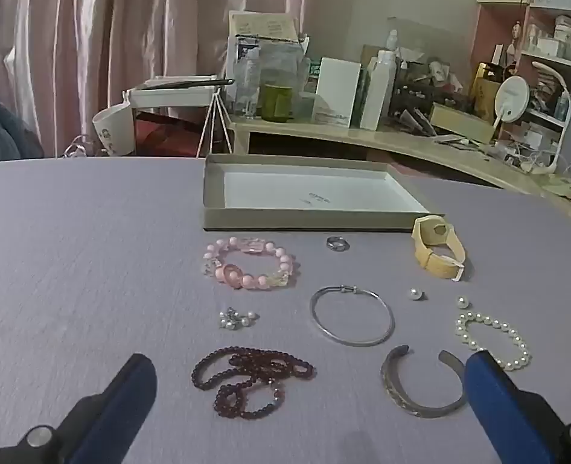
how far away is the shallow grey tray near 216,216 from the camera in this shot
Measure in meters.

around 0.391 m

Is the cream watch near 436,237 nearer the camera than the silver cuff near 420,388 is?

no

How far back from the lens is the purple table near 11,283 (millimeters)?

around 282 mm

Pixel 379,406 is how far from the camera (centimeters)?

around 22.0 cm

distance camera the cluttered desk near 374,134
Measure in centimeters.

around 99.2 cm

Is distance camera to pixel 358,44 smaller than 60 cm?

no

